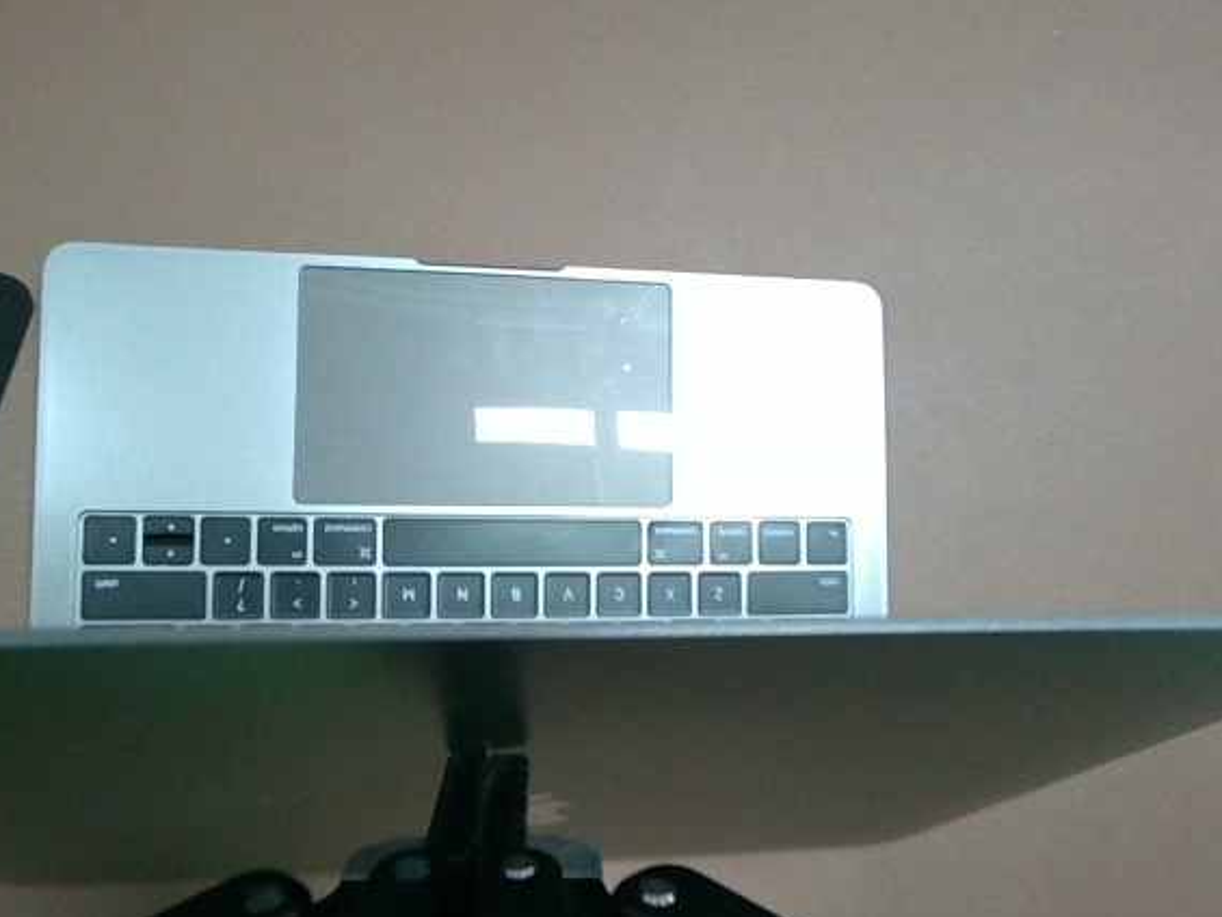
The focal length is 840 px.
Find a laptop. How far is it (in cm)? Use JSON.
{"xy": [290, 437], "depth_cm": 28.9}
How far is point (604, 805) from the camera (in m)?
0.22
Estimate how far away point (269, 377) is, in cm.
29.0
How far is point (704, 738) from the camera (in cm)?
16.9
